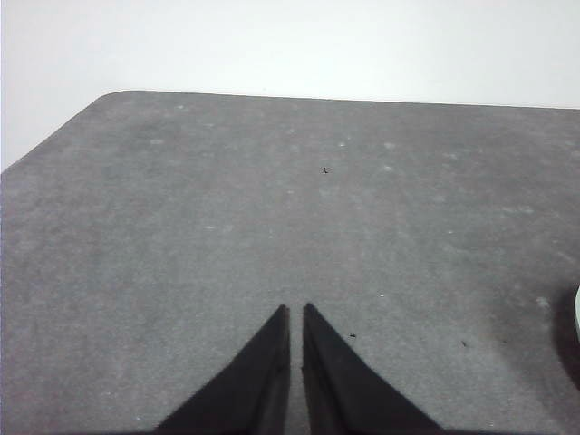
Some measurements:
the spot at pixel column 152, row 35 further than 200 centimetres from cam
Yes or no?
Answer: No
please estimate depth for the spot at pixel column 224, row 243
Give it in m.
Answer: The depth is 0.350 metres.
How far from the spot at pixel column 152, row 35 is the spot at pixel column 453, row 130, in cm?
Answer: Roughly 48.8 centimetres in a straight line.
